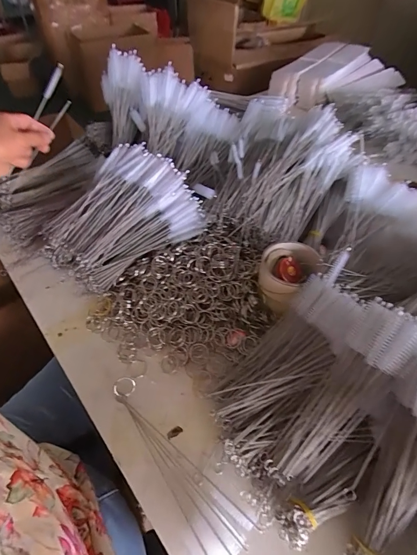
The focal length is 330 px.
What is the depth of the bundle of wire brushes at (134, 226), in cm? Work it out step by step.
Edge pixels: (172, 162), (73, 274)
Real span ≈ 23.3 cm
Span in the image = √((172 − 73)² + (274 − 162)²) = 149 px
Depth = focal length × real span / span in the image = 330 × 23.3 / 149 = 51.6 cm
